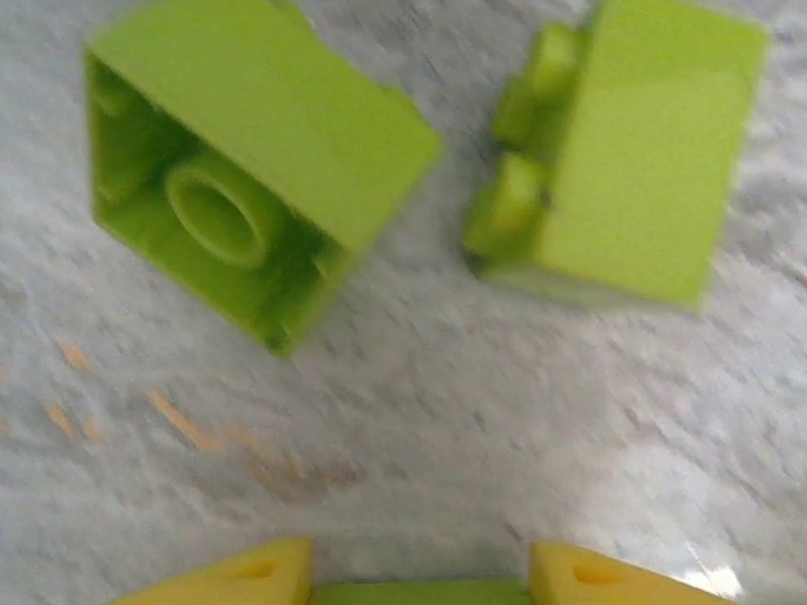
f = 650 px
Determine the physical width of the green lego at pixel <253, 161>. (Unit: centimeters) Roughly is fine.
3 centimeters
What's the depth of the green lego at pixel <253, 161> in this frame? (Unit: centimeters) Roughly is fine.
6 centimeters
